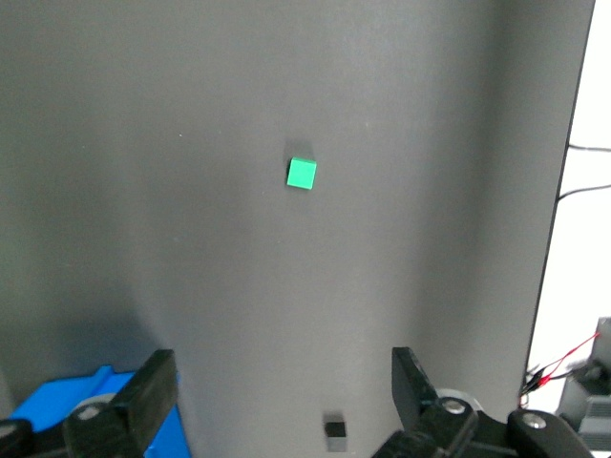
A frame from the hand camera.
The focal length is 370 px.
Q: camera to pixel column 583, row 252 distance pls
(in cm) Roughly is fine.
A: 58
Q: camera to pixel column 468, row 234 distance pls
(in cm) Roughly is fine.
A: 57
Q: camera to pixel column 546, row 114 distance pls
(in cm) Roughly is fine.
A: 52
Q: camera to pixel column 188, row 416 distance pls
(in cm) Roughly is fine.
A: 68
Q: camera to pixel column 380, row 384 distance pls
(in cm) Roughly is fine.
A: 66
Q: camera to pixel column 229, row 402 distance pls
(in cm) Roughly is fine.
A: 67
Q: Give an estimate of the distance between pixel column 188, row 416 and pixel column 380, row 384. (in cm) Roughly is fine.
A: 36
